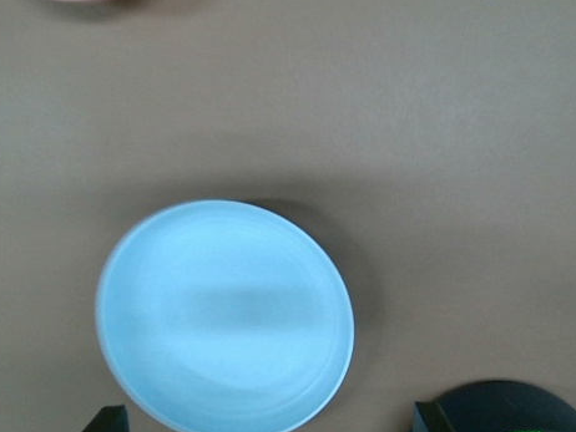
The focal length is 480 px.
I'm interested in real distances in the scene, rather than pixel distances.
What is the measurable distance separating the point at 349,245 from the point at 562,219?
15.8cm

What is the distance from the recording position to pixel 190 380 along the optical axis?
1.303 feet

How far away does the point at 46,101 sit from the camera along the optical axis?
390 millimetres

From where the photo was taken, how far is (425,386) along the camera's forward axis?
14.88 inches

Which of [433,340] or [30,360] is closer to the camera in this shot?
[433,340]

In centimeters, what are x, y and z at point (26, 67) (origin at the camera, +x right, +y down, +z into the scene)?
(-20.5, -11.6, 38.8)

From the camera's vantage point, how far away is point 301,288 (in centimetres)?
37.6

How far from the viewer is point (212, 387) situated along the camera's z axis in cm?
39.6

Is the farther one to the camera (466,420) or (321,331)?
(321,331)

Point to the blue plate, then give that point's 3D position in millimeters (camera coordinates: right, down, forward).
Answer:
(226, 320), at (-50, 85, 390)

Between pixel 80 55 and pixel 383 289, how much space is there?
29.7 cm

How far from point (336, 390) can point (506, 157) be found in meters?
0.212

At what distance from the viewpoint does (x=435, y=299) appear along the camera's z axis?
0.368 meters

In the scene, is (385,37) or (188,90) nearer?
(385,37)

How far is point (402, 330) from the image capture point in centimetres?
37.5

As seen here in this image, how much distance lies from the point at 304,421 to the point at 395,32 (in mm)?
295

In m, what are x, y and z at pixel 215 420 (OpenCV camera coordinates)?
(-0.060, 0.168, 0.389)

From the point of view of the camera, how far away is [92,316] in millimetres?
411
